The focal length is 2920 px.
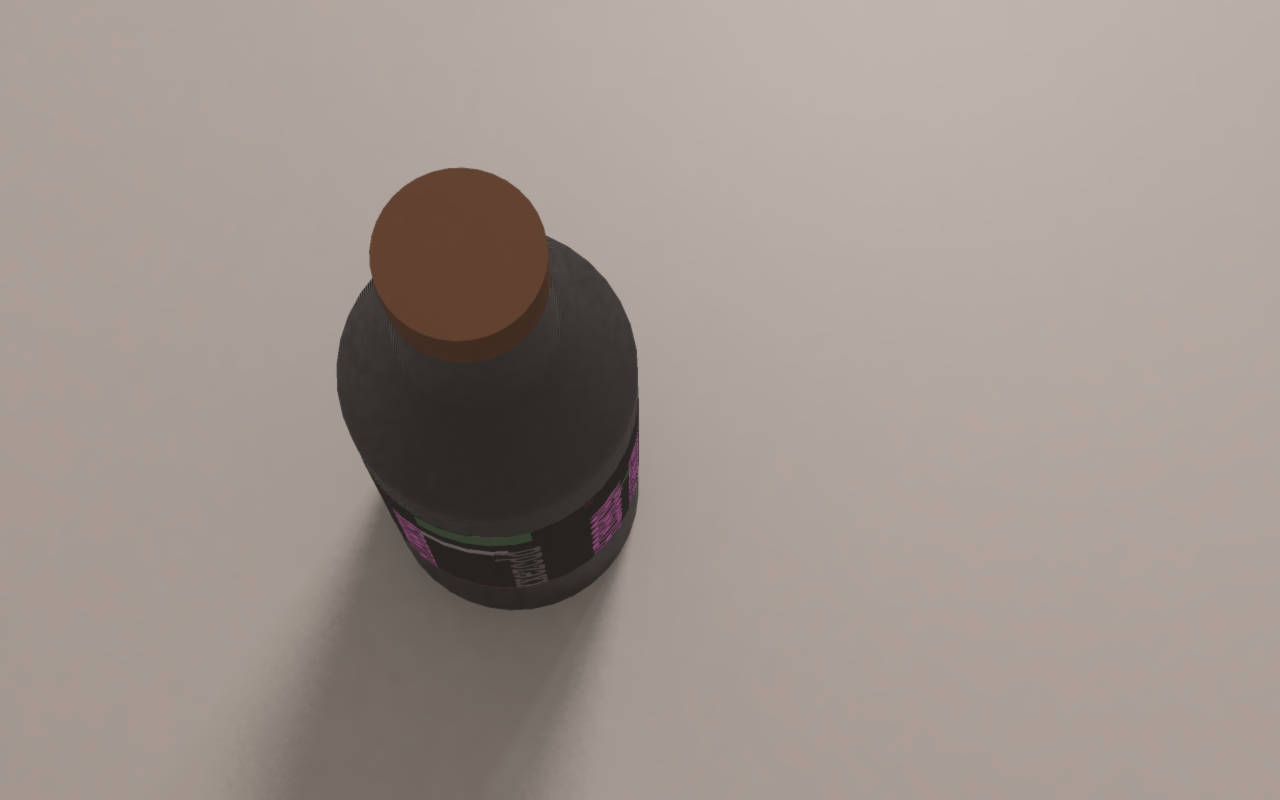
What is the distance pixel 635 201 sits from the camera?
73.0cm

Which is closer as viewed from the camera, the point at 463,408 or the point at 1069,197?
the point at 463,408

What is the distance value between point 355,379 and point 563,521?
59mm

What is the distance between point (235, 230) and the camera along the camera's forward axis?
2.392 feet

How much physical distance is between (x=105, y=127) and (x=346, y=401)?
19.0cm

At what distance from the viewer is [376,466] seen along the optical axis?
57.5 centimetres

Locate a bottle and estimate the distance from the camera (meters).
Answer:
(492, 393), 0.529 meters

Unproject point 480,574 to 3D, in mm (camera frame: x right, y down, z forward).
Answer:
(-36, 39, 652)

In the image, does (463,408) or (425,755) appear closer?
(463,408)

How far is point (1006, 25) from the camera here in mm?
740

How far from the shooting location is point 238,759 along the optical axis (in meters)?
0.703

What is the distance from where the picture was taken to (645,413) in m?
0.720

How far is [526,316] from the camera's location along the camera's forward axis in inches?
19.35

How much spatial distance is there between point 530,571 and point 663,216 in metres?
0.120

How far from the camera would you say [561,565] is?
655 millimetres

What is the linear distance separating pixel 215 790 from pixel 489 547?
13.1 centimetres

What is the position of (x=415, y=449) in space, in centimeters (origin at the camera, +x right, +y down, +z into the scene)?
(-4.3, 0.9, 55.8)

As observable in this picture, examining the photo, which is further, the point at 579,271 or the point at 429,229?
the point at 579,271
